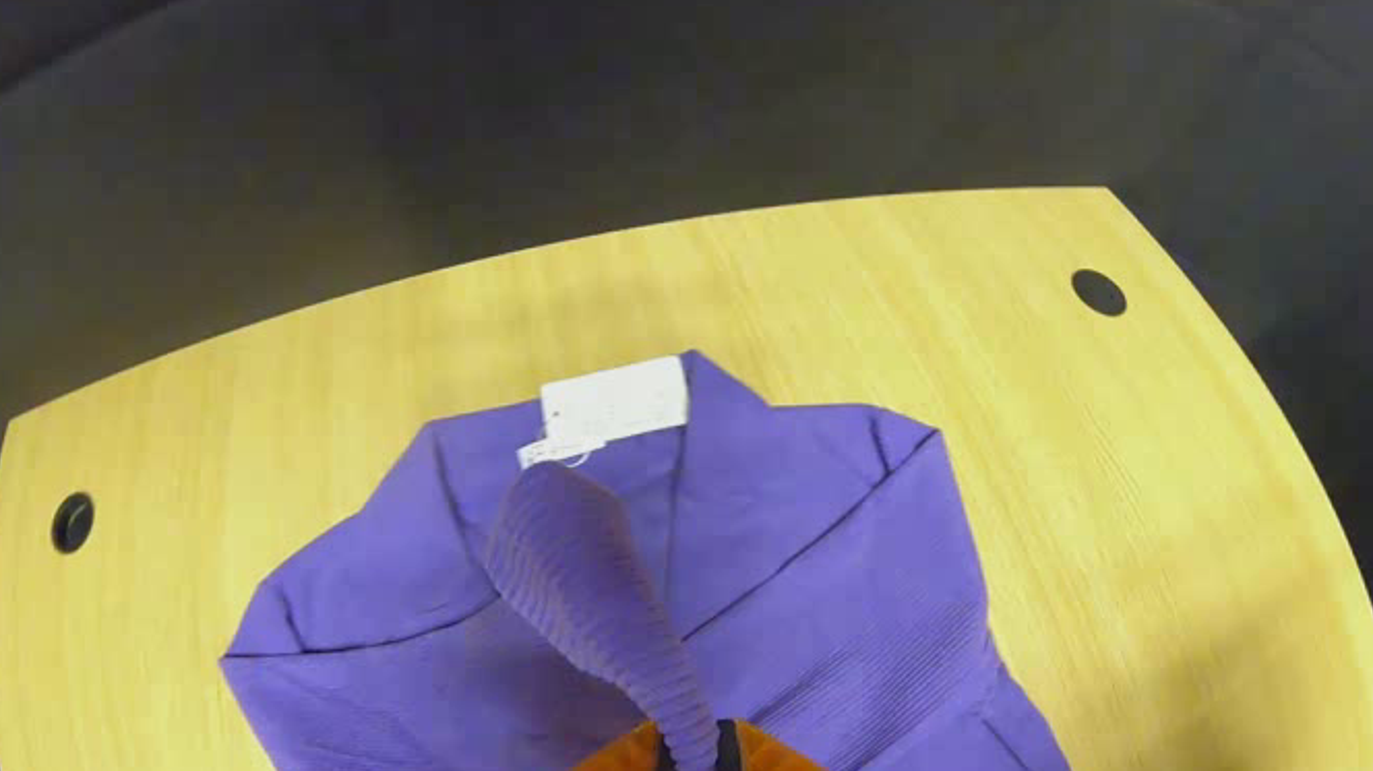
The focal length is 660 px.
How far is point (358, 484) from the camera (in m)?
0.406
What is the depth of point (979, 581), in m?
0.352
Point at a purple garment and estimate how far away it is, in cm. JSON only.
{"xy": [424, 707], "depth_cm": 32.5}
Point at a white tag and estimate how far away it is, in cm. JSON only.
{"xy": [619, 404], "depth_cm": 43.0}
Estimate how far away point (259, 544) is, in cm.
37.9
